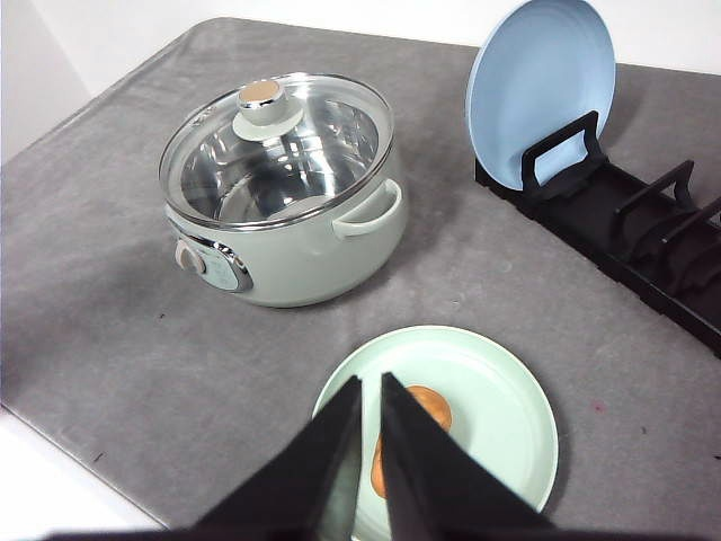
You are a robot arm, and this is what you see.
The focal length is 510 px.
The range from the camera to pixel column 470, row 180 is 0.632 meters.
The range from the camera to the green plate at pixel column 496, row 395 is 0.443 meters.
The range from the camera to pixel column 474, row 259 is 0.552 meters.
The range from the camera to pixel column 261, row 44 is 0.959 meters.
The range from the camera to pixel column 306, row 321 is 0.532 meters.
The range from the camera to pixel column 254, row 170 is 0.597 meters.
